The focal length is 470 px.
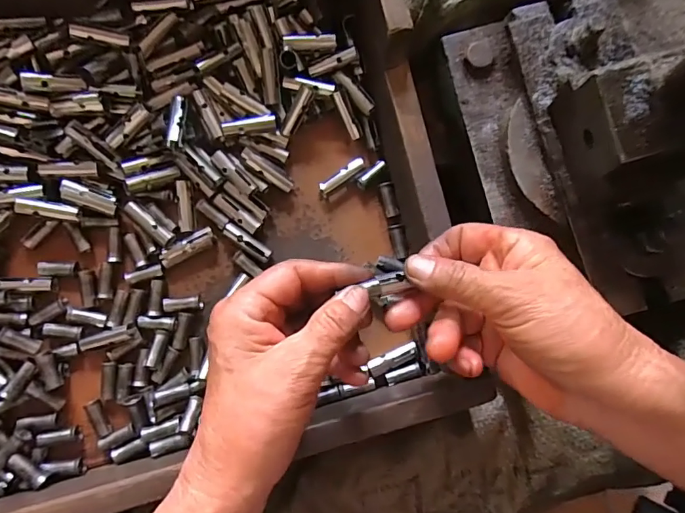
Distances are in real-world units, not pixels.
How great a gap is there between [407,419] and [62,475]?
0.223 metres

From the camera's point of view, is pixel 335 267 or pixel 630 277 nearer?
pixel 335 267

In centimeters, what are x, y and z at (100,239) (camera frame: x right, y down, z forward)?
(-16.8, -1.2, 32.5)

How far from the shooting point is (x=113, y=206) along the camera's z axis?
12.30 inches

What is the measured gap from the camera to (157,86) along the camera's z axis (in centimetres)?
32.6

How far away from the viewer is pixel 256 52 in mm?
330

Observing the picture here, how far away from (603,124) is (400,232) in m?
0.144

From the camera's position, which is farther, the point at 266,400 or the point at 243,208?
the point at 243,208

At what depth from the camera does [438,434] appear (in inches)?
12.97

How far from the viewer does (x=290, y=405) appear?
0.693ft

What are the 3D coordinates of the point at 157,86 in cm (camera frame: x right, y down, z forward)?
(-12.9, -11.8, 32.6)

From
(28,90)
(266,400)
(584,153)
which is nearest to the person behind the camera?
(266,400)

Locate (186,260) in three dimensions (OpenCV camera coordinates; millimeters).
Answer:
(-111, 3, 331)

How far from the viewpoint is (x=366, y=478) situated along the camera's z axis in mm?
325

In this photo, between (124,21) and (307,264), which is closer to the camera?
(307,264)

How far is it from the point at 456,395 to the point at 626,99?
18.6 cm

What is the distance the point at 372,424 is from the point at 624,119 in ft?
0.707

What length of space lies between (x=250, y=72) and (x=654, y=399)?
12.14 inches

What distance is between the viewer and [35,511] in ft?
0.848

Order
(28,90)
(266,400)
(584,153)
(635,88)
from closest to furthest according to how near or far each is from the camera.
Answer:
(266,400) → (635,88) → (584,153) → (28,90)

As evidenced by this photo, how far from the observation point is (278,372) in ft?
0.703

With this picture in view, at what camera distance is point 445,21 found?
0.331m

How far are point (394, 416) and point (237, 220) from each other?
168 millimetres
